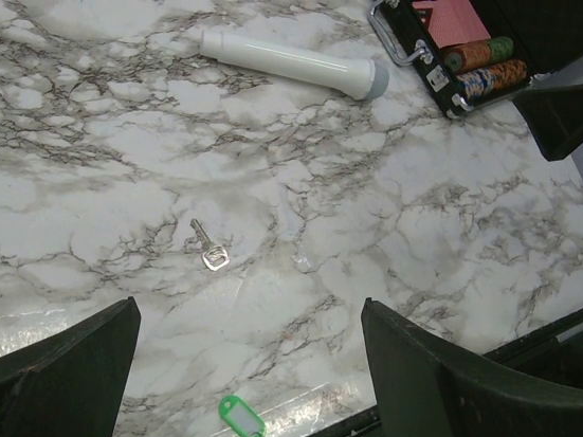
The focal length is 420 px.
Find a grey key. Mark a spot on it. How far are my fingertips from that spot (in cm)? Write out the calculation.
Where the fingertips would meet: pixel (249, 311), depth ≈ 14.9 cm
Grey key: pixel (210, 248), depth ≈ 39.5 cm
Ahead = object depth - fingertip depth = 39.5 - 14.9 = 24.6 cm
Right of the fingertips ≈ -4.8 cm
Down from the fingertips ≈ -2.9 cm
Distance = √(ahead² + right² + down²) = √(24.6² + (-4.8)² + (-2.9)²) = 25.2 cm
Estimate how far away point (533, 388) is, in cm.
7.4
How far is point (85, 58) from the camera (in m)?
0.40
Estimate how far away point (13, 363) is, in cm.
8.9
